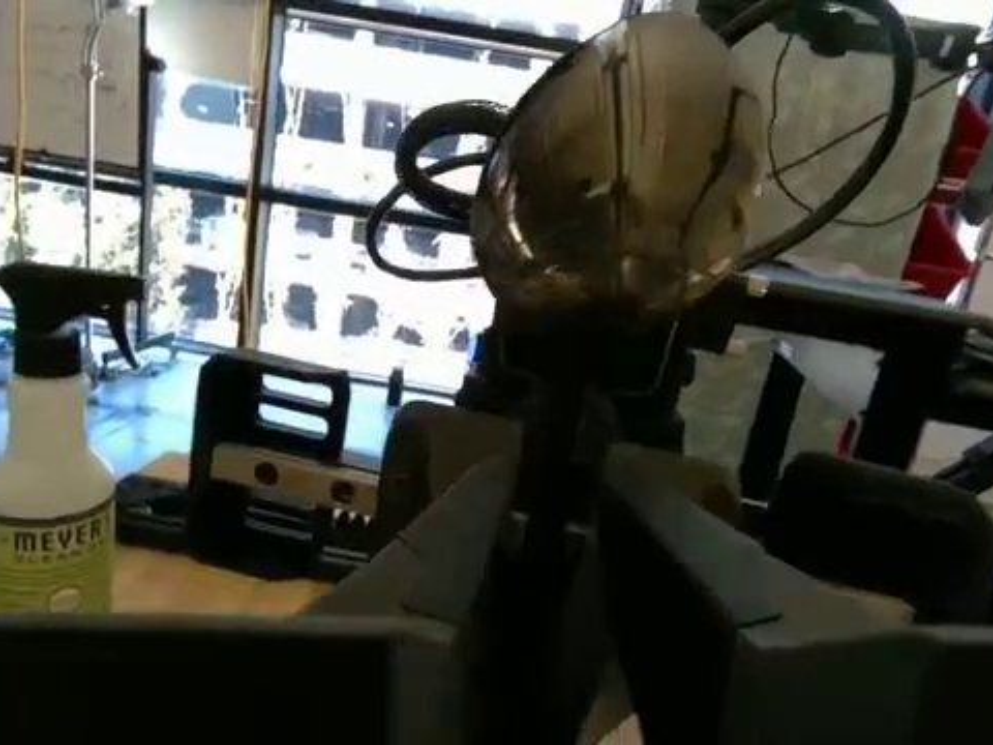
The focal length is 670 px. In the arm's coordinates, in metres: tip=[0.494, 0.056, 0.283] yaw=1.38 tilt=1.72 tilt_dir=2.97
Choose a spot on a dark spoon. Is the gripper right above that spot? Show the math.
Dark spoon: pixel (621, 154)
Going straight down, the gripper lands at: (554, 495)
Offset right in the image ≈ 0.002 m
Offset up in the image ≈ 0.001 m
Image right, in the arm's axes = (cos(yaw), sin(yaw)) = (cos(1.38), sin(1.38)) = (0.190, 0.982)
Image up, in the arm's axes = (-sin(yaw), cos(yaw)) = (-0.982, 0.190)
Move = offset right × image right + offset up × image up = 0.002 × (0.190, 0.982) + 0.001 × (-0.982, 0.190) = (-0.001, 0.002) m
New position = tip + move = (0.494, 0.056) + (-0.001, 0.002) = (0.493, 0.058) m
Distance to move = √((-0.001)² + 0.002²) = 0.002 m
Lined up (within 0.02 m)? 0.002 < 0.02, so yes
